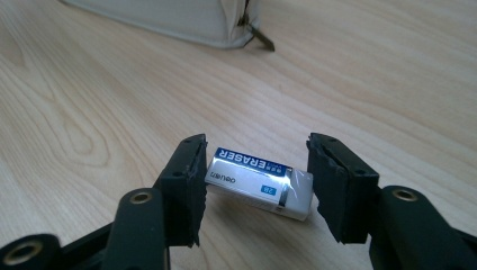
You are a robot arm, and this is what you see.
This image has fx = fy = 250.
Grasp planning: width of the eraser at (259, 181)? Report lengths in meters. about 0.016 meters
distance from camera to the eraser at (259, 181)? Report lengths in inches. about 3.3 inches
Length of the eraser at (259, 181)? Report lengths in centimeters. about 3.7 centimeters
